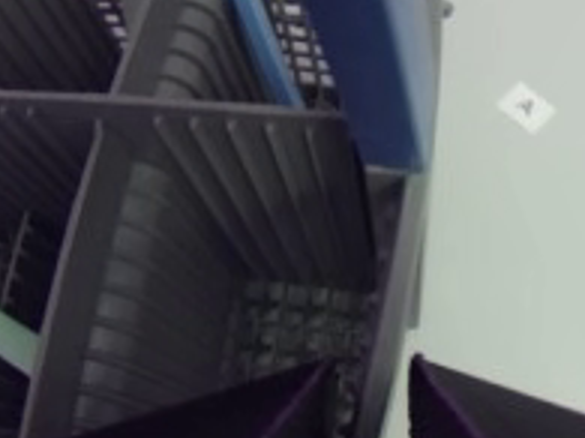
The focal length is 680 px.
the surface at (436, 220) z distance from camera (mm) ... 227
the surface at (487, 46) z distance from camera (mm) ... 250
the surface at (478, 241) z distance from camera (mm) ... 222
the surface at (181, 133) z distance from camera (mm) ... 129
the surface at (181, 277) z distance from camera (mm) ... 149
